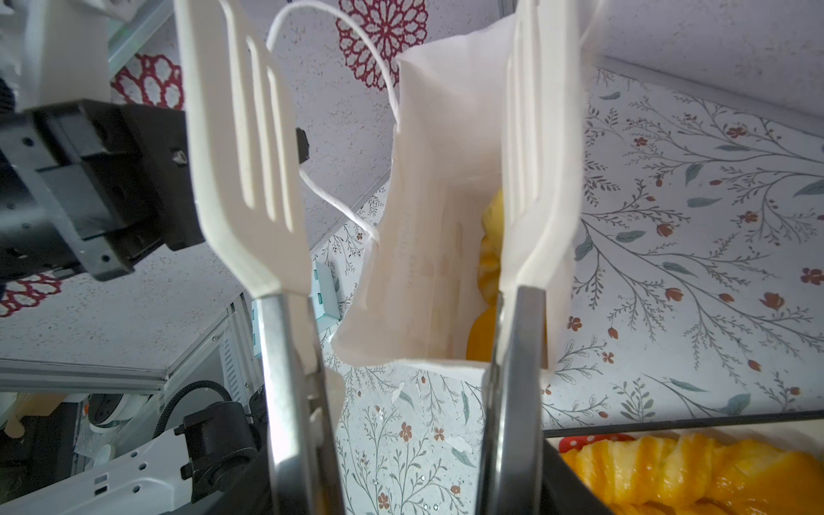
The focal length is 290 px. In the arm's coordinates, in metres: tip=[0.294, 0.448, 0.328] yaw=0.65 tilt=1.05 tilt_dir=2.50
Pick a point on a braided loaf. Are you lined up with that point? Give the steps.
Braided loaf: pixel (668, 464)
Going straight down, the gripper lands at: (406, 414)
Gap right in the picture ≈ 0.121 m
Gap up in the picture ≈ -0.031 m
Picture right, in the arm's axes = (cos(yaw), sin(yaw)) = (cos(0.65), sin(0.65)) = (0.796, 0.605)
Picture up, in the arm's axes = (-sin(yaw), cos(yaw)) = (-0.605, 0.796)
Move = gap right × picture right + gap up × picture up = 0.121 × (0.796, 0.605) + (-0.031) × (-0.605, 0.796) = (0.115, 0.049) m
Goal = tip + move = (0.294, 0.448) + (0.115, 0.049) = (0.409, 0.497) m
Length of the move = √(0.115² + 0.049²) = 0.125 m
Lined up (within 0.02 m)? 0.125 ≥ 0.02, so no
